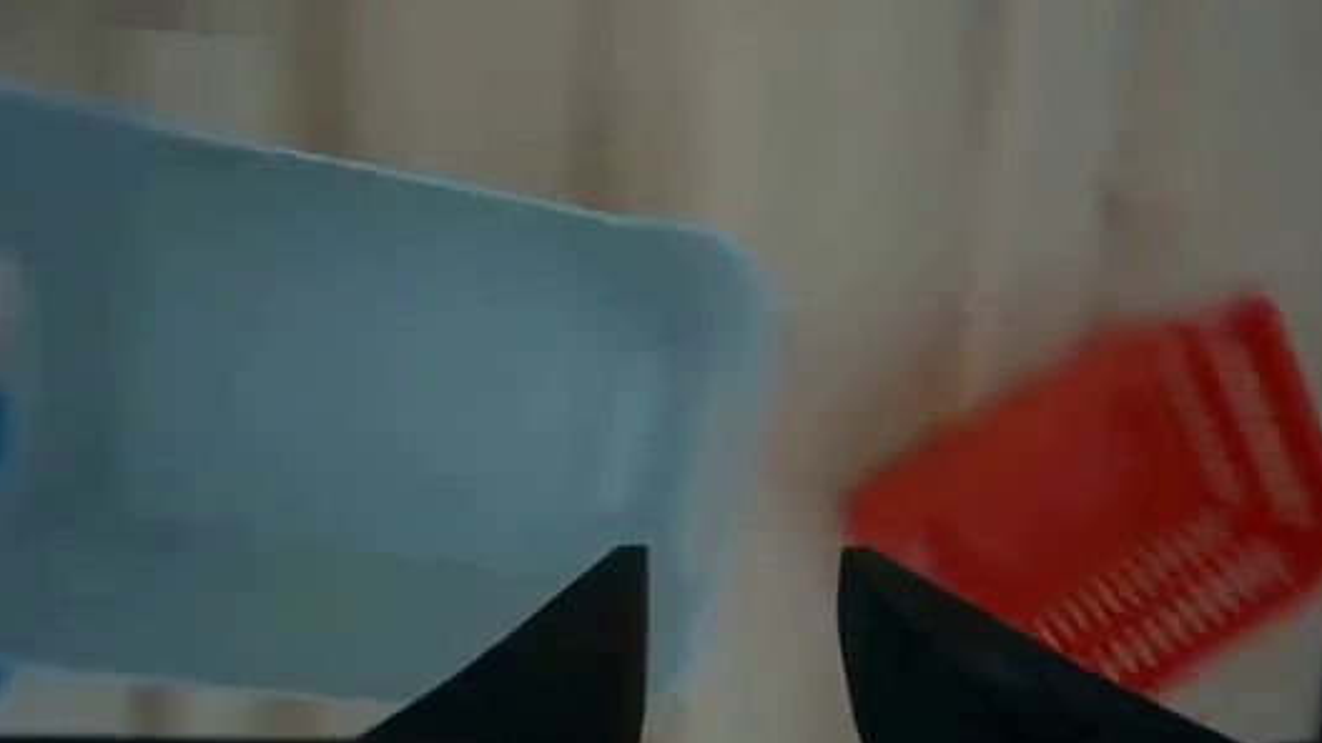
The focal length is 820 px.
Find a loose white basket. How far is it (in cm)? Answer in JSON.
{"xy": [327, 420], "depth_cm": 26.1}
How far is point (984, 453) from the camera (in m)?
0.271
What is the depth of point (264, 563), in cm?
26.3
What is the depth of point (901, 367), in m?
0.290
